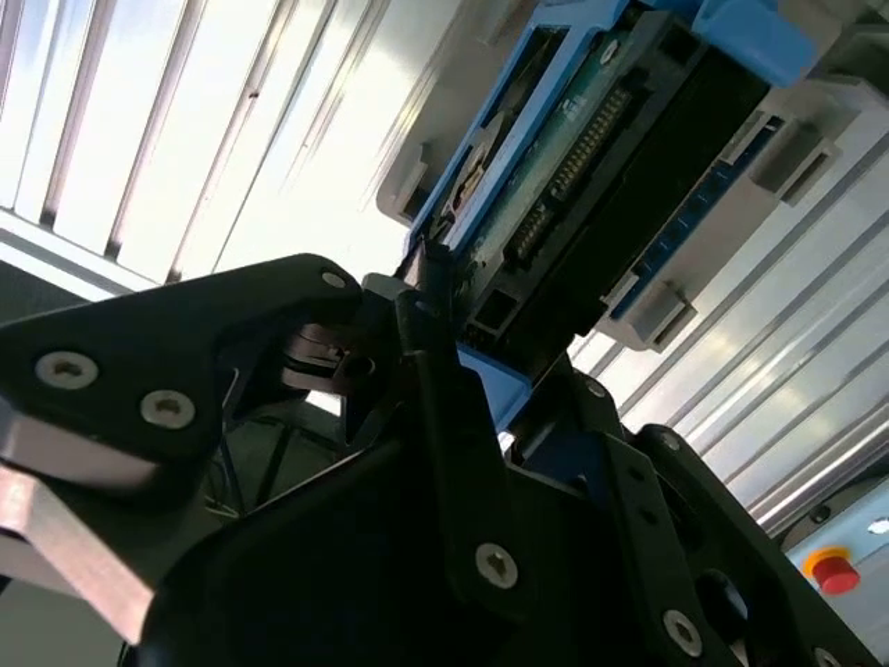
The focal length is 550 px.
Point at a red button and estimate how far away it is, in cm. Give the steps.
Position in the image: (835, 575)
Edge pixels: (826, 559), (846, 592)
Apparent size = sqrt((846 - 826)^2 + (592 - 559)^2) = 39 px
Actual size: about 2.8 cm
Depth = focal length * actual size / apparent size = 550 * 2.8 / 39 = 39.5 cm
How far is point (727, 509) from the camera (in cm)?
10.8
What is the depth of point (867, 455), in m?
0.428
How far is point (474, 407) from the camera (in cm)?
9.3
